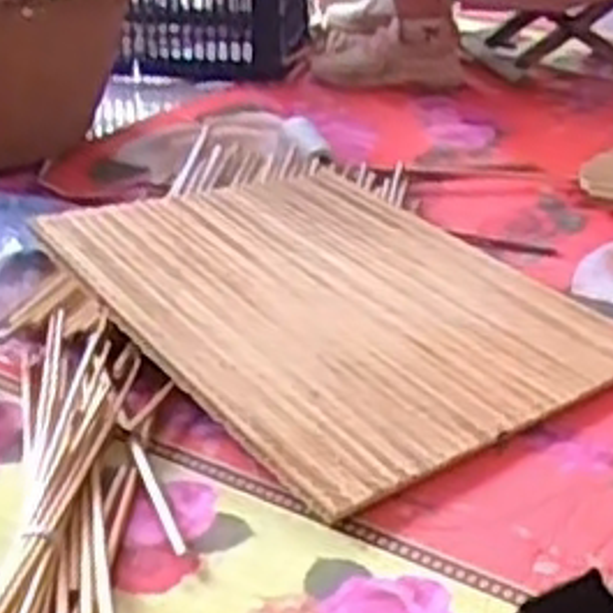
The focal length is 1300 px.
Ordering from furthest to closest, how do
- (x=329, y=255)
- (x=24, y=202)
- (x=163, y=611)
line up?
1. (x=24, y=202)
2. (x=329, y=255)
3. (x=163, y=611)

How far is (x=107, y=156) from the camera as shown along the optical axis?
1.70 metres

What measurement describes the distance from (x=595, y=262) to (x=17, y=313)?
0.63 metres

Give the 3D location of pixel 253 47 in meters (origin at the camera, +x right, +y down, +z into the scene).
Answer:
(-0.082, -0.396, 2.030)

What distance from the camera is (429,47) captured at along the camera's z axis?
6.249 feet

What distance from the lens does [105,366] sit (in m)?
1.22

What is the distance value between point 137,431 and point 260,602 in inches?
9.82

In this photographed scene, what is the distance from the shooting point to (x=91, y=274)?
4.100ft

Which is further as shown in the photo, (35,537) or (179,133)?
(179,133)

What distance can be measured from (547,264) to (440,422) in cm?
36.9

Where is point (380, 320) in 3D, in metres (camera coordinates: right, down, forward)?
(0.071, 0.014, 1.254)

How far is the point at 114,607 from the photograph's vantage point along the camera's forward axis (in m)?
0.95

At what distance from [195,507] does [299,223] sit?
1.404 ft

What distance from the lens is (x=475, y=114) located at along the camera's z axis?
182.0 cm

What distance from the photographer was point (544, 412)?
1.18 meters

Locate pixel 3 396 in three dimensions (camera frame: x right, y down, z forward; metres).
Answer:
(-0.282, 0.084, 1.210)

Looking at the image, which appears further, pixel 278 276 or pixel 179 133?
pixel 179 133

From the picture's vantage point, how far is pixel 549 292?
135.5cm

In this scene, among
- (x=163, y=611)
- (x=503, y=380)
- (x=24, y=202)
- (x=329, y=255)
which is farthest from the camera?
(x=24, y=202)

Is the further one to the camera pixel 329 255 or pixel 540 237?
pixel 540 237

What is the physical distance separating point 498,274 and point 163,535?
51.5 centimetres

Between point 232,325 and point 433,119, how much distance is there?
67.1 cm

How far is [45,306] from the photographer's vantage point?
4.183ft
